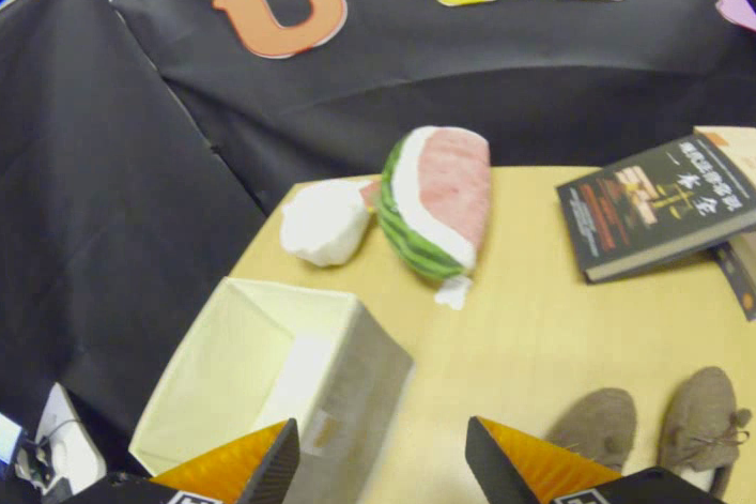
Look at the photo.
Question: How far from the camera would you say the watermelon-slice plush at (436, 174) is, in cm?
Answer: 42.7 cm

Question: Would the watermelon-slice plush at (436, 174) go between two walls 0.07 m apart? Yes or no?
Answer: no

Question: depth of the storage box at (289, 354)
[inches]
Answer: 18.1 in

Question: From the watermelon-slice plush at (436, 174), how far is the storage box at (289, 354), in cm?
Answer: 34.5 cm

